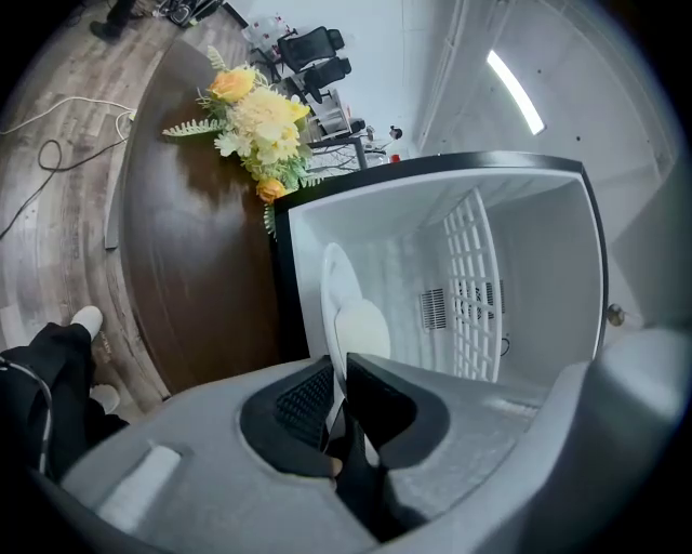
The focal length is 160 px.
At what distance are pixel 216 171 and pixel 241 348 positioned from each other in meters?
0.189

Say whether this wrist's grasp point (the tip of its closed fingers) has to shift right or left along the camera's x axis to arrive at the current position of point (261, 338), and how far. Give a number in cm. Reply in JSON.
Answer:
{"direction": "left", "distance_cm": 10.3}

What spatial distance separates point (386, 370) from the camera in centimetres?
7.9

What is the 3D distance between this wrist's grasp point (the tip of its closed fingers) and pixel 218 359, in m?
0.122

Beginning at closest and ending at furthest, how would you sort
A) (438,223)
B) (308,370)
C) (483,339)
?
(308,370)
(483,339)
(438,223)

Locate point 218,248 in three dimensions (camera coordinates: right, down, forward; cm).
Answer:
(-12.1, -2.7, 13.6)

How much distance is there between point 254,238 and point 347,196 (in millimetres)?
122

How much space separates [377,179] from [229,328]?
211mm

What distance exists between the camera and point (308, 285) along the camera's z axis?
18.7cm

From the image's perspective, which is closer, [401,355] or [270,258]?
[270,258]

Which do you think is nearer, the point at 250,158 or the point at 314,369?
the point at 314,369

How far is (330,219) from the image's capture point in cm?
20.6

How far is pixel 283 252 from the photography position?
185mm

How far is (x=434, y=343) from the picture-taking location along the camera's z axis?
33.1 cm

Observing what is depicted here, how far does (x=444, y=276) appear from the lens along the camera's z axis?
0.322m

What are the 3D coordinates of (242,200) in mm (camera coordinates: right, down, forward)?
(-122, -90, 169)

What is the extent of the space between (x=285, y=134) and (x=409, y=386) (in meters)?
0.238

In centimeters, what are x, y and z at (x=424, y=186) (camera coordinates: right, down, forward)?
(8.7, -9.6, 15.3)

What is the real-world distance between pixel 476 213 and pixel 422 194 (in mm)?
72

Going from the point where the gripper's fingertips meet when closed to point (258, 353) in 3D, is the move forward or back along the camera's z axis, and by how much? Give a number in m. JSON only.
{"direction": "forward", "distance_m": 0.053}

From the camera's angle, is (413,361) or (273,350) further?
(413,361)

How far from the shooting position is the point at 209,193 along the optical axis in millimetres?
124

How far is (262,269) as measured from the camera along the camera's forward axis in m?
0.192

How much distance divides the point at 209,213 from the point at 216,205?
0.58 inches

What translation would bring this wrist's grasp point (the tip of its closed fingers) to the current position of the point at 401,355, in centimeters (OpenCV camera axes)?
(12.7, 13.3, 23.8)

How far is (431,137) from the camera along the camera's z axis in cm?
373.0

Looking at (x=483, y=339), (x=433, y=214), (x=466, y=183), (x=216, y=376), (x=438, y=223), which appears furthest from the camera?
(x=438, y=223)
